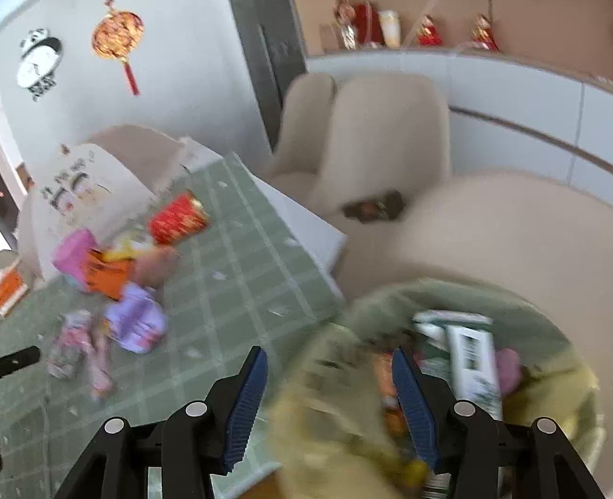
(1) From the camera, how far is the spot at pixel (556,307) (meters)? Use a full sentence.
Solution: The distance between the lens and the spot at pixel (556,307) is 0.173 meters.
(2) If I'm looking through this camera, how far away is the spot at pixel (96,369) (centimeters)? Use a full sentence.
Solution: Relative to the camera, the spot at pixel (96,369) sits at a depth of 25.7 centimeters.
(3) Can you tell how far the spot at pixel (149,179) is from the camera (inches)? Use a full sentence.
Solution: From where the picture was taken, the spot at pixel (149,179) is about 26.5 inches away.
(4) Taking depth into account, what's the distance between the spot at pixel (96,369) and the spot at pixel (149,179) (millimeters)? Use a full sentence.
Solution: Measured point to point, the spot at pixel (96,369) and the spot at pixel (149,179) are 552 millimeters apart.
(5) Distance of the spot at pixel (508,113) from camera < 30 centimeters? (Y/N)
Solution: N.
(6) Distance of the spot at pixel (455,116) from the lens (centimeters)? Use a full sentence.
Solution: From where the picture was taken, the spot at pixel (455,116) is about 77.4 centimeters away.
